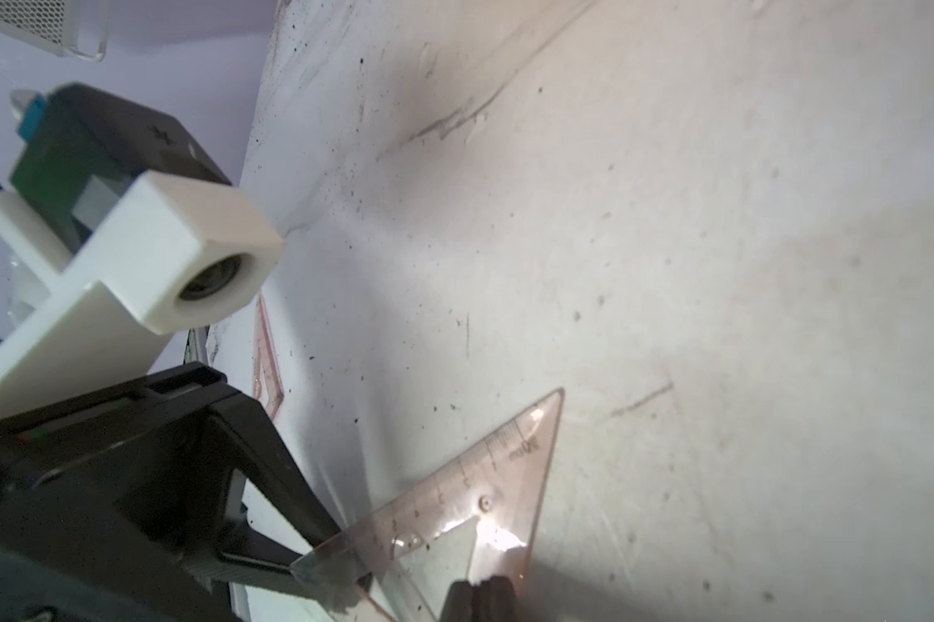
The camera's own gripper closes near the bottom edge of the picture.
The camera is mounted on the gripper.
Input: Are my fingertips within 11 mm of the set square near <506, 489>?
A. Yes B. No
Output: B
